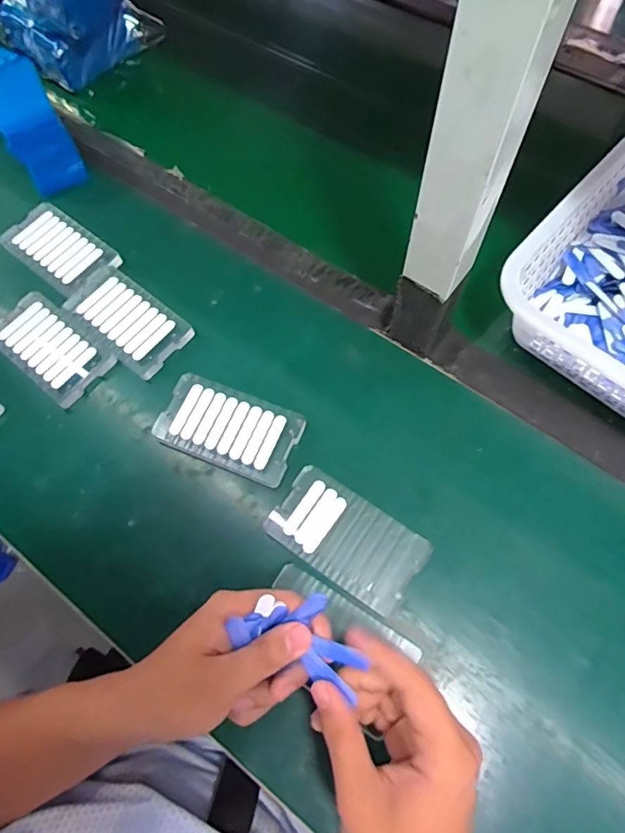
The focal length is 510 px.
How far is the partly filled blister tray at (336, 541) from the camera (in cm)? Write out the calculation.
Edges: (284, 499), (408, 583)
Physical span ≈ 12.1 cm
Apparent span = √((408 - 284)² + (583 - 499)²) = 150 px
Distance = focal length · physical span / apparent span = 510 · 12.1 / 150 = 41.1 cm
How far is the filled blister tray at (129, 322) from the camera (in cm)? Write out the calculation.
Edges: (84, 282), (169, 357)
Physical span ≈ 11.1 cm
Apparent span = √((169 - 84)² + (357 - 282)²) = 113 px
Distance = focal length · physical span / apparent span = 510 · 11.1 / 113 = 50.1 cm
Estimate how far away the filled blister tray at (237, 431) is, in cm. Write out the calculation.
Edges: (159, 415), (286, 466)
Physical span ≈ 12.2 cm
Apparent span = √((286 - 159)² + (466 - 415)²) = 137 px
Distance = focal length · physical span / apparent span = 510 · 12.2 / 137 = 45.4 cm
